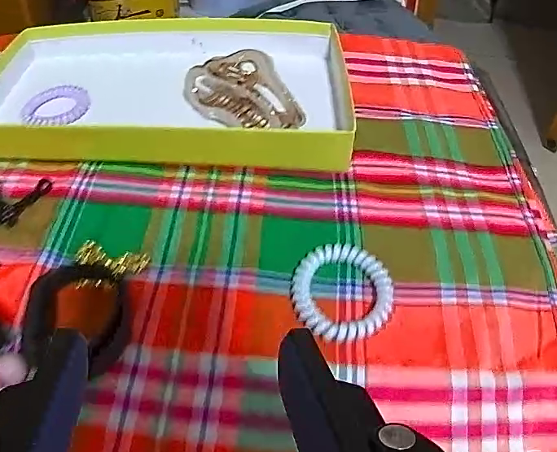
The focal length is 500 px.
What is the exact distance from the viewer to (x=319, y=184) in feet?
1.041

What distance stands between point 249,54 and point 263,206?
11.0cm

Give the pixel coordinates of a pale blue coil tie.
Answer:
(344, 292)

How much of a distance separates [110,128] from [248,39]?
0.565 ft

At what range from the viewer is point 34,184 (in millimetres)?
303

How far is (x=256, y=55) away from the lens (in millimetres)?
327

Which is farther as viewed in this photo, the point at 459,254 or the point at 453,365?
the point at 459,254

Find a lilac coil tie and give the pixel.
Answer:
[57,105]

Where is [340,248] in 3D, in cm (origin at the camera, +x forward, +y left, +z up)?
(27.0, -3.4, -1.2)

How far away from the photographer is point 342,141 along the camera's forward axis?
30.4cm

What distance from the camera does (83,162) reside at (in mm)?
320

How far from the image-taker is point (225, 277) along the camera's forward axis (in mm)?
264

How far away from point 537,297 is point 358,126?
0.175 metres

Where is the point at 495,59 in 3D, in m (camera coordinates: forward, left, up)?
(1.512, -0.751, 0.541)

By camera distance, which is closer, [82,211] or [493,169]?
[82,211]

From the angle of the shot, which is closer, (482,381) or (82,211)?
(482,381)

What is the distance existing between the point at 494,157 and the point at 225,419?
0.266 m

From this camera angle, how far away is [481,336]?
245 millimetres

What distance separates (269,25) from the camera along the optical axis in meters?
0.402
